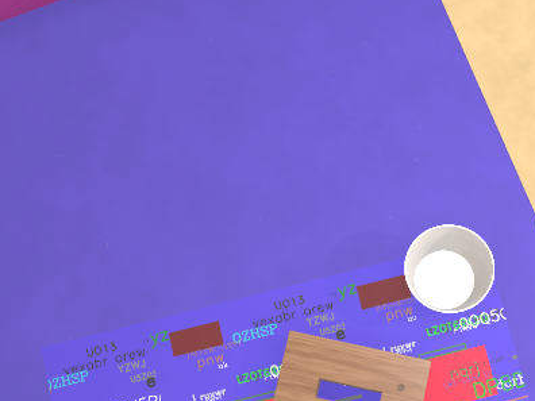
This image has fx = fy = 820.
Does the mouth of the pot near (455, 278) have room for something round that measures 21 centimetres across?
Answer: Nope
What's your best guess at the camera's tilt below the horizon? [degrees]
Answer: 72
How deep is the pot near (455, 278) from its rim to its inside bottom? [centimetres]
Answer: 7
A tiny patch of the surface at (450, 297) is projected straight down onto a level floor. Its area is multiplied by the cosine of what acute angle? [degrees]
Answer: 0
